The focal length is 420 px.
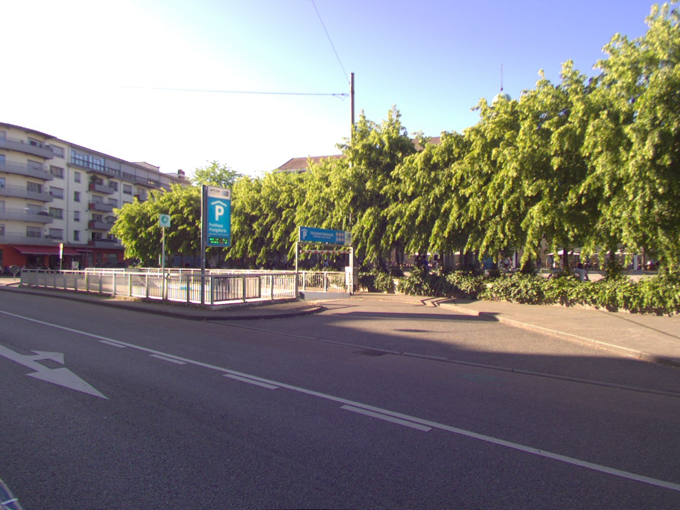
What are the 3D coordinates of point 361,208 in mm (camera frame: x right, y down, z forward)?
(983, -2096, 19717)

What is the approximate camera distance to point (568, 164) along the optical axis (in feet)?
42.6

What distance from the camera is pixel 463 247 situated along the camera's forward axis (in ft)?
54.2

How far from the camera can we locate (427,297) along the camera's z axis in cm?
1795

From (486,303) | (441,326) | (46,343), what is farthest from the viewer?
(486,303)

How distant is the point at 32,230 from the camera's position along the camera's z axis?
174ft

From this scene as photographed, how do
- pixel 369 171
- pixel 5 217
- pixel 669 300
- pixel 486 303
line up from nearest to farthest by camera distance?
pixel 669 300 < pixel 486 303 < pixel 369 171 < pixel 5 217

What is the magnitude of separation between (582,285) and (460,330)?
5.84 metres

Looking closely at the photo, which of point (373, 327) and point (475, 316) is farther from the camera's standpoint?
point (475, 316)

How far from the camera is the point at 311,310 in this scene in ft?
44.0

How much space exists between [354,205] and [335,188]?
1.20 m

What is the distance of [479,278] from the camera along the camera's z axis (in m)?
17.3

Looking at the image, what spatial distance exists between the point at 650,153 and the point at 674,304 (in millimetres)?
4037

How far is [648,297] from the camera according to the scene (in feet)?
39.6

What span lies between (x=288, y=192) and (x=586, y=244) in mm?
17343

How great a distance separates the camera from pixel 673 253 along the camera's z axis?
11543 mm

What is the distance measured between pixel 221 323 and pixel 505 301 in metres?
10.0

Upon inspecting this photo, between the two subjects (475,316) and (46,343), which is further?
(475,316)

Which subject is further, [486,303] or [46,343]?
[486,303]

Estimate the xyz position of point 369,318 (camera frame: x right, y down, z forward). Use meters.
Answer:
(0.83, 1.78, 12.38)

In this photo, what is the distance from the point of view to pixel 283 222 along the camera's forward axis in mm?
26481

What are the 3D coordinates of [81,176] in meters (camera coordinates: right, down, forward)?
(-38.48, -11.33, 60.62)

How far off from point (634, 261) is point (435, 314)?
5343mm
